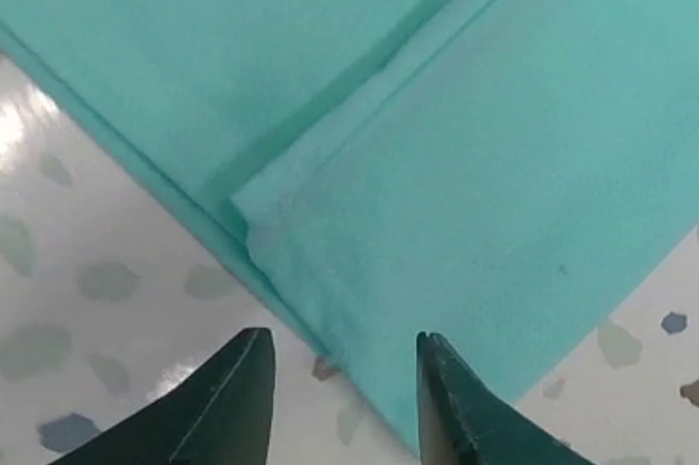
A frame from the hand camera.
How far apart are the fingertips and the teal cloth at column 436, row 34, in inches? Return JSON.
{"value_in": 3.8}
